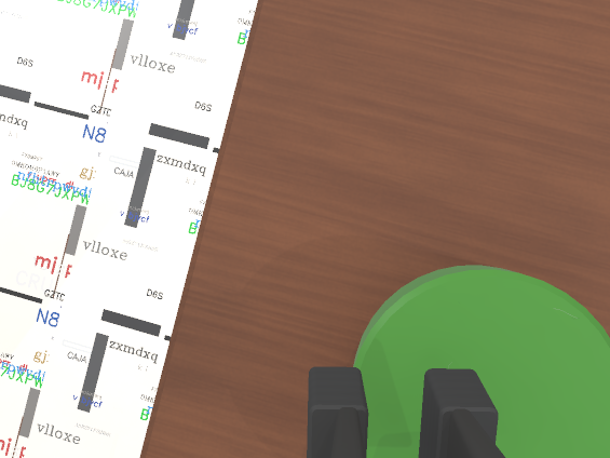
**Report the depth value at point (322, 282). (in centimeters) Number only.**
15.6

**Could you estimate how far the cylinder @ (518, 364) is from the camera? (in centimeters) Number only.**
13.0

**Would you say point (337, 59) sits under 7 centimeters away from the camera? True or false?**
false

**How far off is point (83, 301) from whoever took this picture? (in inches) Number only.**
33.4

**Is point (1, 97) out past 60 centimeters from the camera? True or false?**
true

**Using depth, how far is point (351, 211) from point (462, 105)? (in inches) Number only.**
1.4

